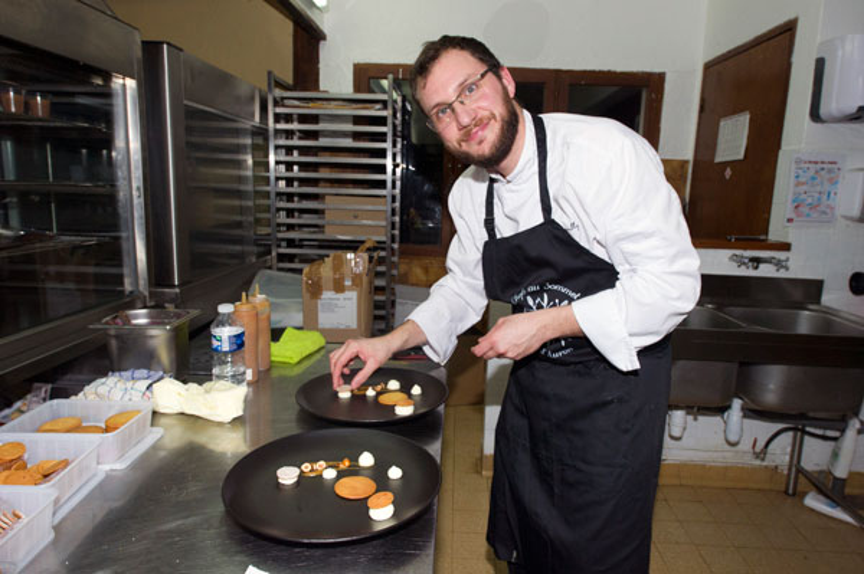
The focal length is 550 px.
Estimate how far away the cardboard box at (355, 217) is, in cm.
327.9
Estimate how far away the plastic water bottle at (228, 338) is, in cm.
151.9
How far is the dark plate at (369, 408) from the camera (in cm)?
140.7
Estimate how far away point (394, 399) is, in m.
1.42
